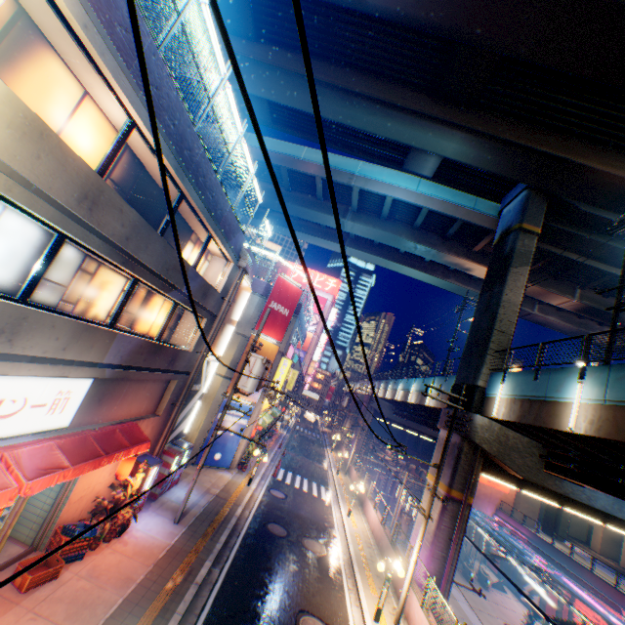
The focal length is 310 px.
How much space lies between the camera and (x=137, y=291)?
35.0ft

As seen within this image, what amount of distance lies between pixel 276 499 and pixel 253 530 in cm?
507

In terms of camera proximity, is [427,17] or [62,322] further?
[427,17]

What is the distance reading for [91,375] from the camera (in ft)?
27.9

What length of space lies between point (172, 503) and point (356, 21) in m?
26.1

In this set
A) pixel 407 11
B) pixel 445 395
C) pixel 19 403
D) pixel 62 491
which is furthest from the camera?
pixel 445 395

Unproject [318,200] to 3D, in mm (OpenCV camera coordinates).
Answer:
(635, -11182, 31250)

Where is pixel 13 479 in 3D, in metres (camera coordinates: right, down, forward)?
(-5.98, 3.35, 6.25)

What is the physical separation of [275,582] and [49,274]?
13.5m

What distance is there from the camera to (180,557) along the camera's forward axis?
37.1 feet

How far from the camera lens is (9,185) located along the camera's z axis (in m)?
5.04

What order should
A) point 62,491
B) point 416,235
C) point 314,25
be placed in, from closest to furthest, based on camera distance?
point 62,491 → point 314,25 → point 416,235

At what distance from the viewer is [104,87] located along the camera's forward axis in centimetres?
641

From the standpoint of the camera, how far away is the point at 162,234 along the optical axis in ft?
31.2

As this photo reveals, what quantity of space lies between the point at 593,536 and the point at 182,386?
70.4m

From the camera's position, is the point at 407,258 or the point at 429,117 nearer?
the point at 429,117

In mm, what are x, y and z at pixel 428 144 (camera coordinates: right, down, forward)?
(7487, -10899, 20219)

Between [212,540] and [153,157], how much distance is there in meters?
14.4

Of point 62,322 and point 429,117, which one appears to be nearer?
point 62,322

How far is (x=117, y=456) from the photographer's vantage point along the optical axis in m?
9.47

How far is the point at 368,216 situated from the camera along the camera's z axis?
30.4 meters

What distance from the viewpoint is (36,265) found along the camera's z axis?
23.1ft

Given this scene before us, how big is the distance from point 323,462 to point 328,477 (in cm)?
535
